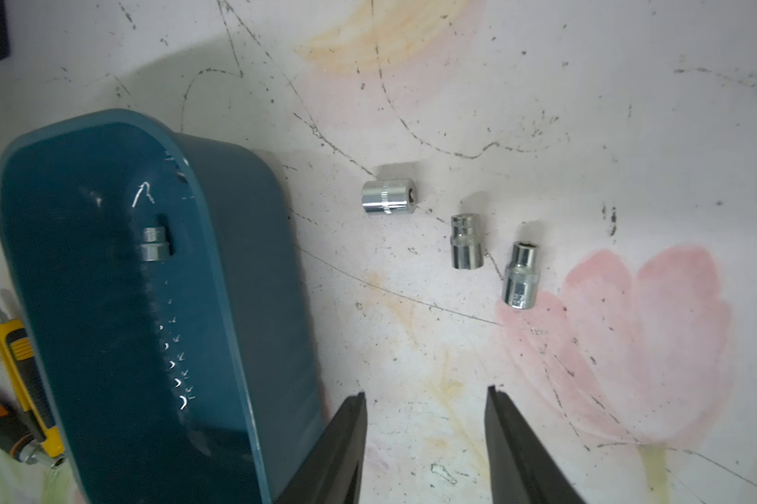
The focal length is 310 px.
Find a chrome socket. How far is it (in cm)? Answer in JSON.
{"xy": [154, 244], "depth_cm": 23.0}
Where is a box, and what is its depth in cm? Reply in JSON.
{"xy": [253, 252], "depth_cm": 15.6}
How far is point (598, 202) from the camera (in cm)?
14.8
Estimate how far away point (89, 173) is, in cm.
20.3
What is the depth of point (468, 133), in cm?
16.0
